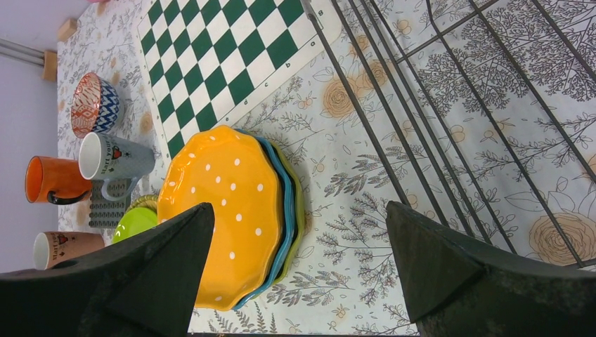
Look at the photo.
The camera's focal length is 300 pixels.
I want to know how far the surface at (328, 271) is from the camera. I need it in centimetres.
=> About 31.0 cm
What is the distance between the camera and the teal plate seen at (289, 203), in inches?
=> About 11.5 in
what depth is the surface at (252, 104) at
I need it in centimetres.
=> About 38.4 cm
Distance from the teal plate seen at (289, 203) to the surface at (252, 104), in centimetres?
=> About 15.7 cm
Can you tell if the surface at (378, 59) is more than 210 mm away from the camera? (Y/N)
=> Y
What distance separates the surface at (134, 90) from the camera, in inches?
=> About 21.6 in
